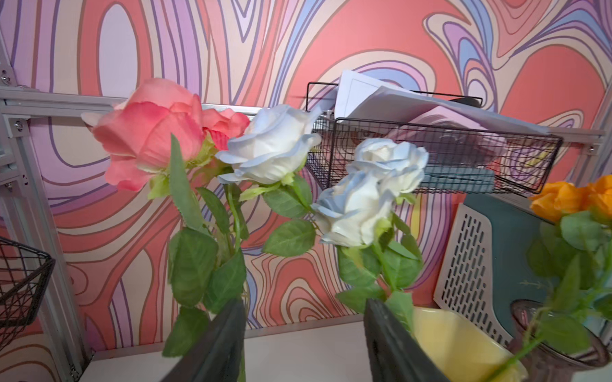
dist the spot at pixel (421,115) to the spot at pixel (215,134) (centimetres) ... 24
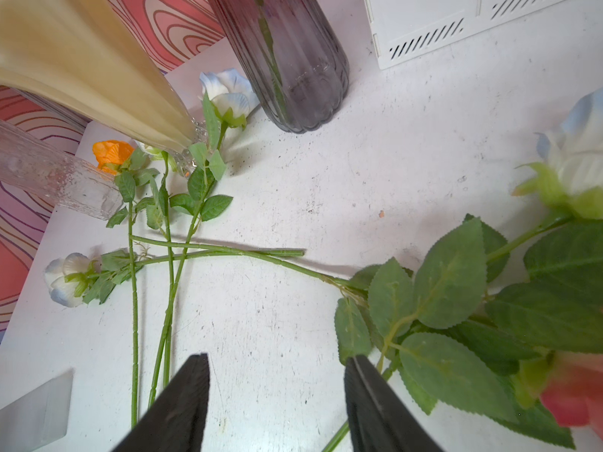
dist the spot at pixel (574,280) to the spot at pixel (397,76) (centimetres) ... 22
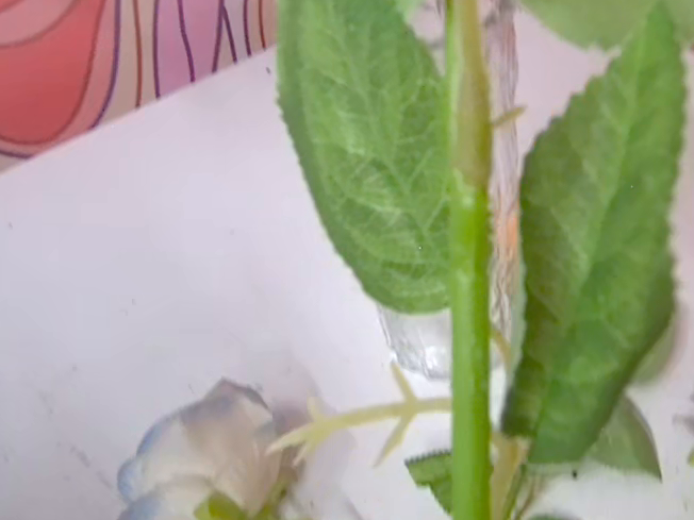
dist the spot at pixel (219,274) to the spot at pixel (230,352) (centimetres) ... 6
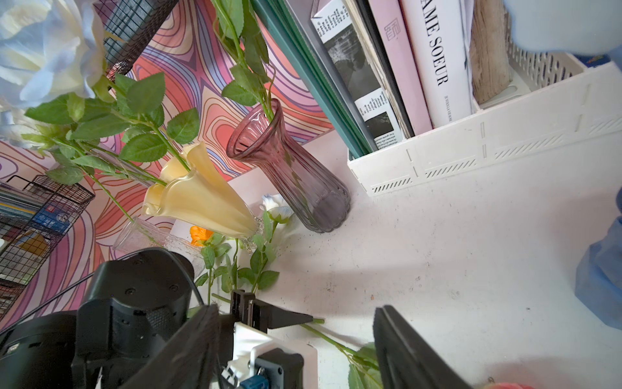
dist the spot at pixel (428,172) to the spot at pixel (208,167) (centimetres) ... 36
